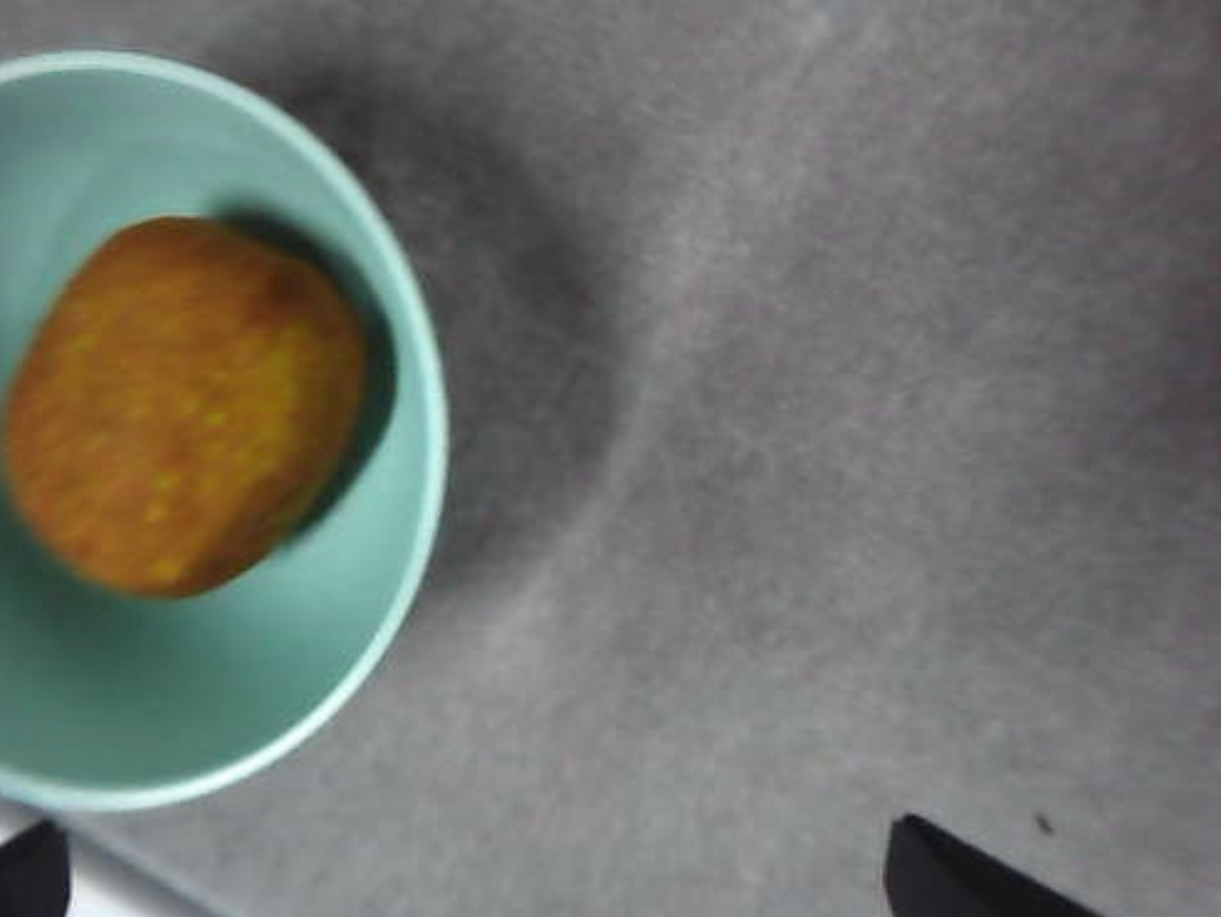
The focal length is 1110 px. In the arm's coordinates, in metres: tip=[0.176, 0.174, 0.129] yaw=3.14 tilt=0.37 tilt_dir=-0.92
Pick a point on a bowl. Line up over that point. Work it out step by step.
Bowl: at (58, 690)
Going straight down, the gripper lands at: (597, 695)
Offset right in the picture: about -0.095 m
Offset up in the picture: about 0.004 m
Picture right, in the arm's axes = (cos(yaw), sin(yaw)) = (cos(3.14), sin(3.14)) = (-1.000, 0.002)
Picture up, in the arm's axes = (-sin(yaw), cos(yaw)) = (-0.002, -1.000)
Move = offset right * picture right + offset up * picture up = -0.095 * (-1.000, 0.002) + 0.004 * (-0.002, -1.000) = (0.095, -0.004) m
Goal = tip + move = (0.176, 0.174) + (0.095, -0.004) = (0.271, 0.170) m
Distance to move = sqrt(0.095^2 + (-0.004)^2) = 0.095 m
Lined up already (within 0.02 m)? 0.095 >= 0.02, so no
